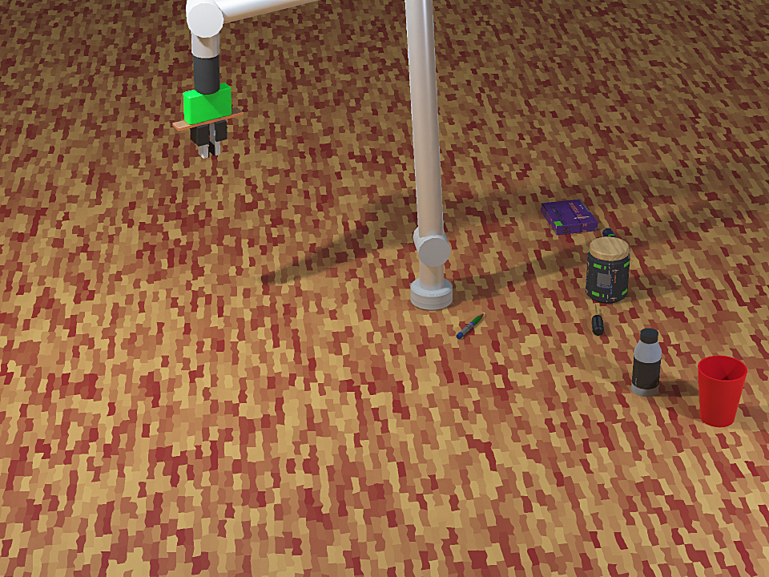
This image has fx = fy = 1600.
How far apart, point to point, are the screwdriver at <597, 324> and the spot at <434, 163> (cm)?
41

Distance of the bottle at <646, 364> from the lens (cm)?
268

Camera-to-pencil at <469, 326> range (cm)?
291

